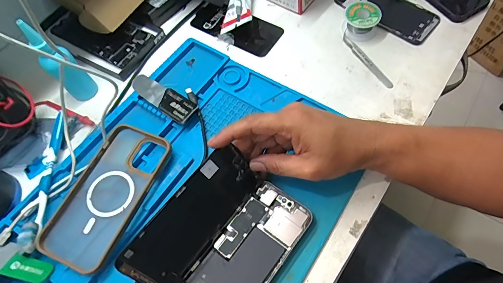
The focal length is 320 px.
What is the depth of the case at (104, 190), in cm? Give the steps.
Edges: (146, 131), (61, 264)
Real span across the line of sight ≈ 18.4 cm
Apparent span = √((146 − 61)² + (264 − 131)²) = 158 px
Depth = focal length × real span / apparent span = 320 × 18.4 / 158 = 37.3 cm
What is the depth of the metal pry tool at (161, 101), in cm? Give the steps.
Edges: (135, 78), (191, 116)
Real span across the line of sight ≈ 9.3 cm
Apparent span = √((191 − 135)² + (116 − 78)²) = 68 px
Depth = focal length × real span / apparent span = 320 × 9.3 / 68 = 43.8 cm
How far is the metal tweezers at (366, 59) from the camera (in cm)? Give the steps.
Edges: (343, 33), (390, 88)
Real span across the line of sight ≈ 10.7 cm
Apparent span = √((390 − 343)² + (88 − 33)²) = 72 px
Depth = focal length × real span / apparent span = 320 × 10.7 / 72 = 47.6 cm
